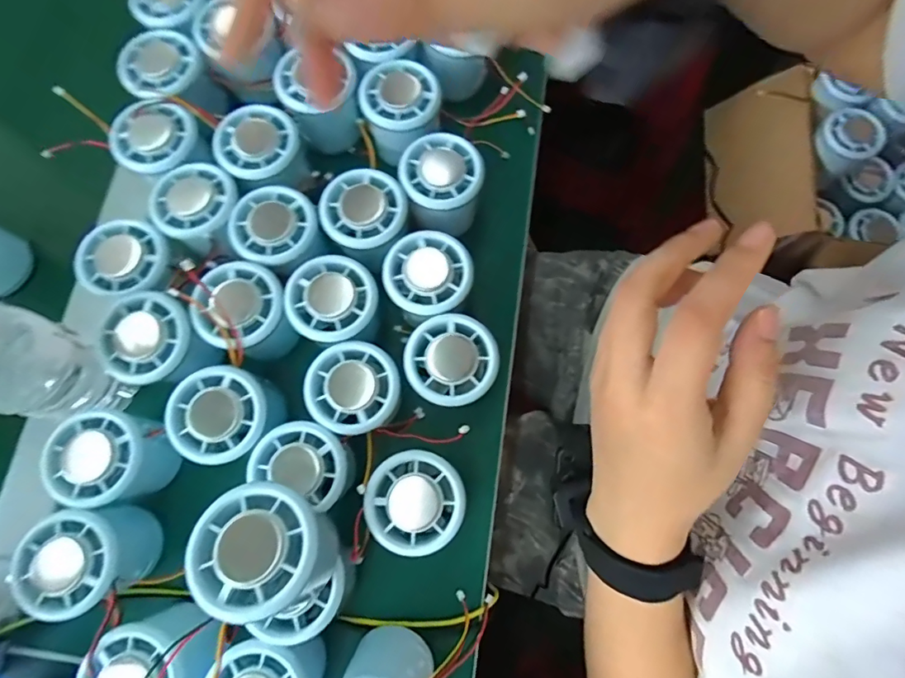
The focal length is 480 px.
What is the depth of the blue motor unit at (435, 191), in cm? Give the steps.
Edge pixels: (446, 132), (446, 233)
Real size ≈ 7.4 cm
Apparent size = 233 - 132 = 101 px
Depth = focal length * real size / apparent size = 480 * 7.4 / 101 = 35.2 cm
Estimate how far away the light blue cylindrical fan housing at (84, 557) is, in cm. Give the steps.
Edge pixels: (13, 599), (154, 514)
Real size ≈ 10.1 cm
Apparent size = sqrt((154 - 13)^2 + (599 - 514)^2) = 165 px
Depth = focal length * real size / apparent size = 480 * 10.1 / 165 = 29.4 cm
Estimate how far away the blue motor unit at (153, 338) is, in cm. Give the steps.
Edge pixels: (99, 353), (223, 354)
Real size ≈ 8.3 cm
Apparent size = sqrt((223 - 99)^2 + (354 - 353)^2) = 124 px
Depth = focal length * real size / apparent size = 480 * 8.3 / 124 = 32.1 cm
